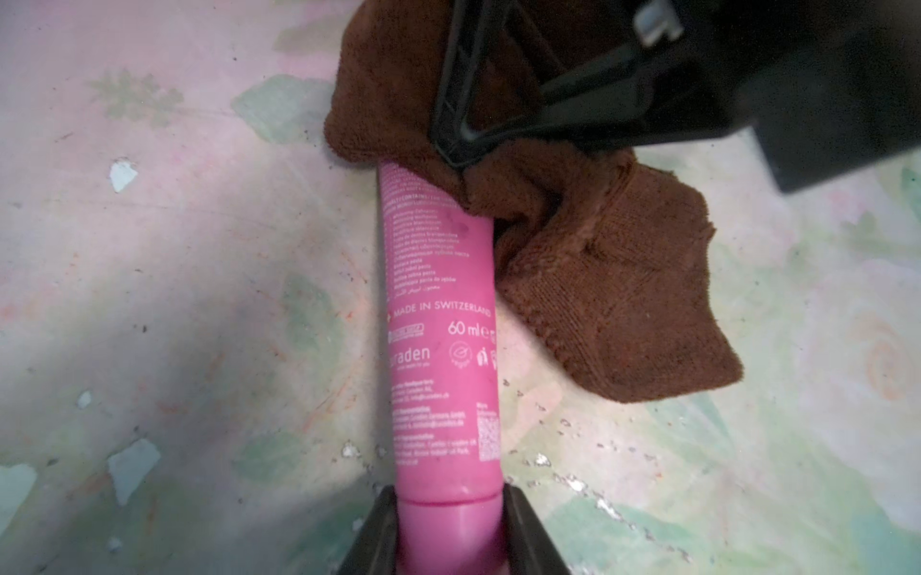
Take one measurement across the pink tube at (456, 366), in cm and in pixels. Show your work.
True size ≈ 3.0 cm
Opposite edges: (390, 370), (495, 365)
Size in pixels = √((495 − 390)² + (370 − 365)²) = 105 px
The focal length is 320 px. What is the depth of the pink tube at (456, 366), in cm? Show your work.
Distance from the camera = focal length × true size ÷ size in pixels = 320 × 3.0 ÷ 105 = 9.1 cm
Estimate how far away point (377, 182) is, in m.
0.119
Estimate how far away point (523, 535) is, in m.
0.071
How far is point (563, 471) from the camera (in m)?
0.102
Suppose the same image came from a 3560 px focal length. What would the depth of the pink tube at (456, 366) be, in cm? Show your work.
Distance from the camera = focal length × true size ÷ size in pixels = 3560 × 3.0 ÷ 105 = 101.7 cm
